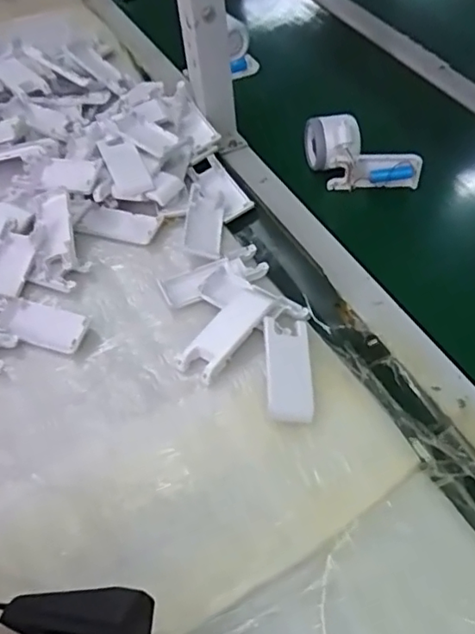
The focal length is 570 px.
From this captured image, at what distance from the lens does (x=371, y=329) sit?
0.530 metres

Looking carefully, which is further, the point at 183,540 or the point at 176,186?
the point at 176,186

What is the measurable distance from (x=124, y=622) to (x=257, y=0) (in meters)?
1.318

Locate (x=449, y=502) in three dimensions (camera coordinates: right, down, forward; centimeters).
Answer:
(16.0, 14.1, 40.7)

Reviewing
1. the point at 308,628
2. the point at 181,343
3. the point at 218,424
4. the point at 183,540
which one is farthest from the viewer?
the point at 181,343

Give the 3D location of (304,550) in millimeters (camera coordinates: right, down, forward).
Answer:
(48, 167, 391)

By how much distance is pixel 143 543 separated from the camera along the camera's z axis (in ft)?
1.320

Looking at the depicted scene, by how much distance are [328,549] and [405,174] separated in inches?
17.40

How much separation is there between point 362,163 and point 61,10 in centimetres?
64.4

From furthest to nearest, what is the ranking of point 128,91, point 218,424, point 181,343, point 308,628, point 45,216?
point 128,91 > point 45,216 > point 181,343 > point 218,424 > point 308,628

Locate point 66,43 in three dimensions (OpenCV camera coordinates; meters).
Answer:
(-0.225, -0.362, 0.827)

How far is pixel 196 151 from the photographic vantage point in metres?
0.691

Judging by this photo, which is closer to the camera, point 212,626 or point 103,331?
point 212,626

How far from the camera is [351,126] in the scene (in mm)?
640

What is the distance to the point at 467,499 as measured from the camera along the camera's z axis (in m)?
0.413

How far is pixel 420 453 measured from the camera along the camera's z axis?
0.436 metres

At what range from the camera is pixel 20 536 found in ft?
1.374

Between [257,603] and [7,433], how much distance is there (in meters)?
0.251

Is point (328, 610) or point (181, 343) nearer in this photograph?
point (328, 610)

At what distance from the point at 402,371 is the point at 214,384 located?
0.166 meters

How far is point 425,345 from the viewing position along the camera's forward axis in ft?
1.673

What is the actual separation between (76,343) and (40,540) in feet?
0.586

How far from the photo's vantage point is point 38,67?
2.635 ft
